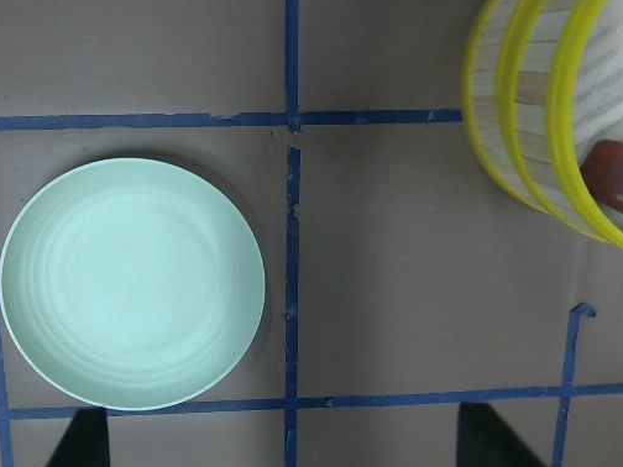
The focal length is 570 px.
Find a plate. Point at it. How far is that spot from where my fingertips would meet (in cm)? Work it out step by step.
Where the fingertips would meet: at (279, 421), depth ~ 16.0 cm
Plate: at (130, 276), depth ~ 45.6 cm
Forward = object depth - fingertip depth = 45.6 - 16.0 = 29.6 cm
Right of the fingertips ~ -9.5 cm
Down from the fingertips ~ -1.0 cm
Total distance = sqrt(forward**2 + right**2 + down**2) = sqrt(29.6**2 + (-9.5)**2 + (-1.0)**2) = 31.1 cm
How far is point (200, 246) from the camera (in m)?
0.452
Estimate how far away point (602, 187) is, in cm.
35.9
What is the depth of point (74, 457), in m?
0.122
